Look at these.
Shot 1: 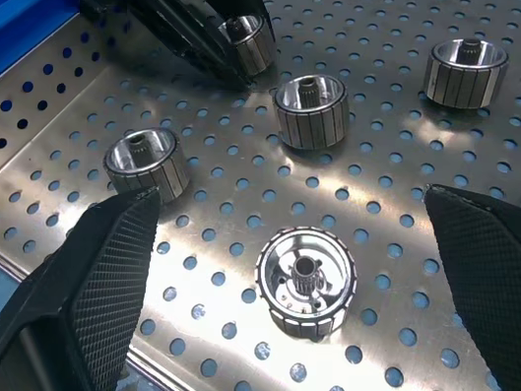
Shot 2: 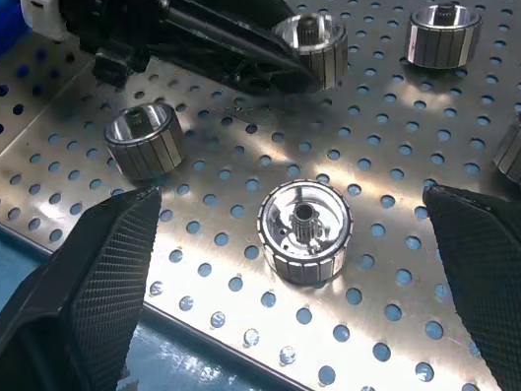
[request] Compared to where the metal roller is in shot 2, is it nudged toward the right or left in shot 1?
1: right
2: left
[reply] 1
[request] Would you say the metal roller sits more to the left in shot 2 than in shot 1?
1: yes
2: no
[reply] 1
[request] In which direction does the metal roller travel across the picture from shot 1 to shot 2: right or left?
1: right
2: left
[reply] 2
